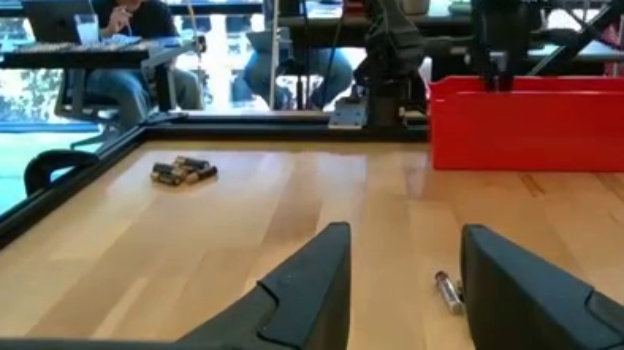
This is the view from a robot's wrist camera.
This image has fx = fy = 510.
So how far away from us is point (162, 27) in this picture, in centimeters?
Maybe 252.3 cm.

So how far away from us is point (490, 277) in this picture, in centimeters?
Maybe 8.5 cm.

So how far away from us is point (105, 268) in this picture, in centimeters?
Maybe 45.6 cm.

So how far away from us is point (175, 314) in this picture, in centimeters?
Maybe 39.1 cm.

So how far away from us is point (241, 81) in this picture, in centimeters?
Maybe 346.8 cm.

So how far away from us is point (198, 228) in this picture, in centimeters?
Maybe 51.9 cm.

